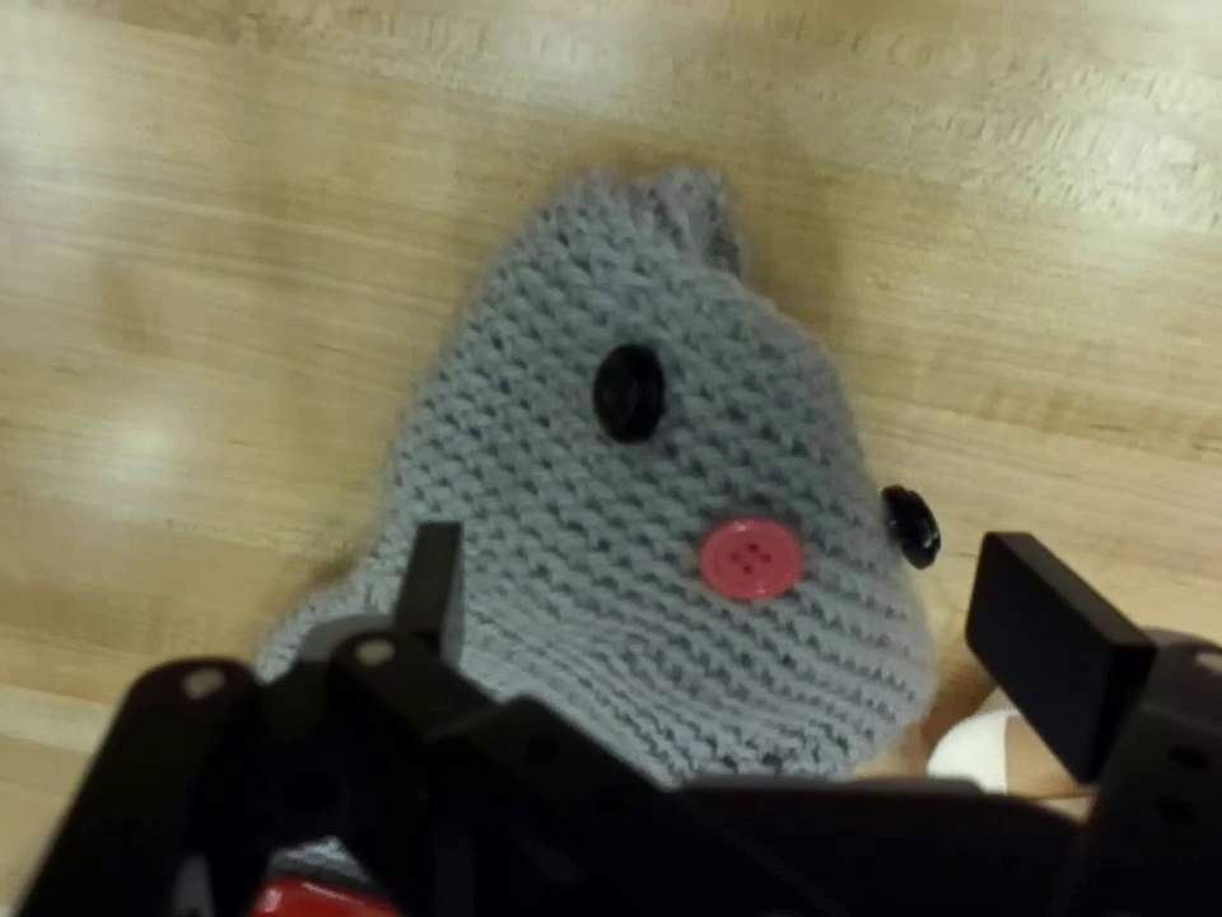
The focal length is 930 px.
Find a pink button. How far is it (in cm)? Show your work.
Position in the image: (751, 557)
Endpoints: (699, 559), (802, 559)
Size in pixels = 802 − 699 = 103 px
Physical size ≈ 1.9 cm
Depth = focal length × physical size / size in pixels = 930 × 1.9 / 103 = 17.2 cm
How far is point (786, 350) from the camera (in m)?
0.17
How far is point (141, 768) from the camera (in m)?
0.09
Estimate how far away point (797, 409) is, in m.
0.17
